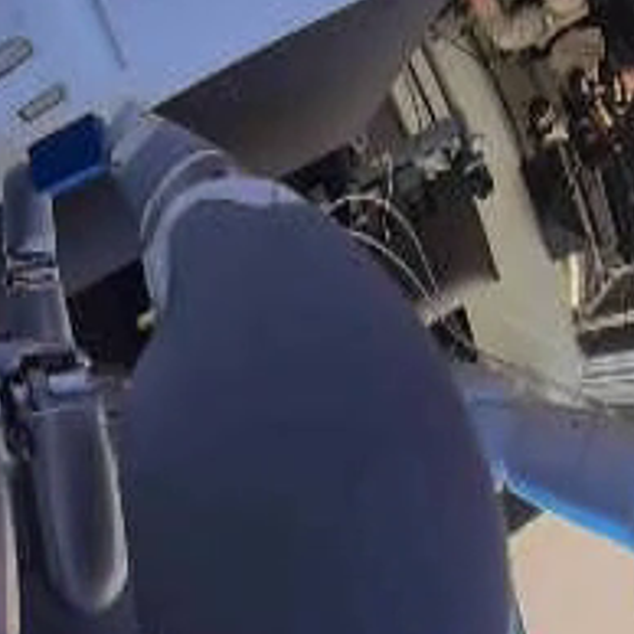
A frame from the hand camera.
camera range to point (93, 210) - 0.330 metres.
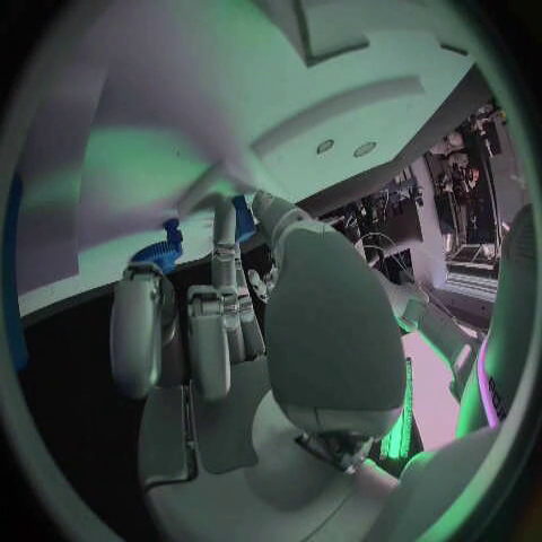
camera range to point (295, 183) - 0.133 metres.
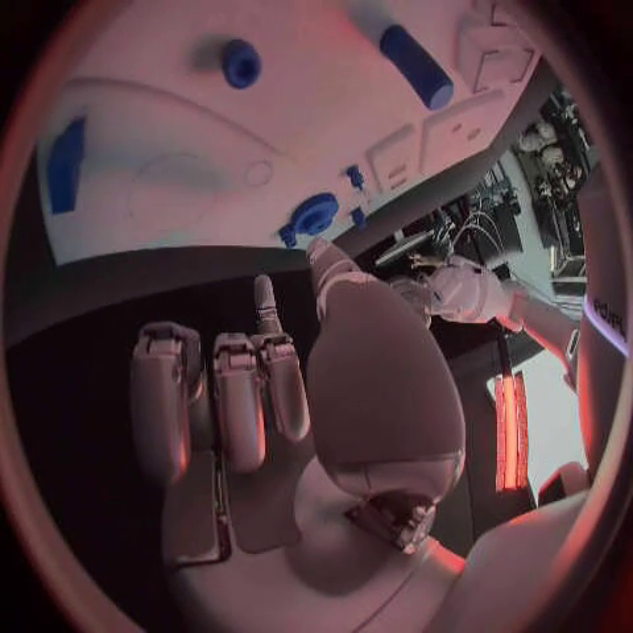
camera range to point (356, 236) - 0.414 metres.
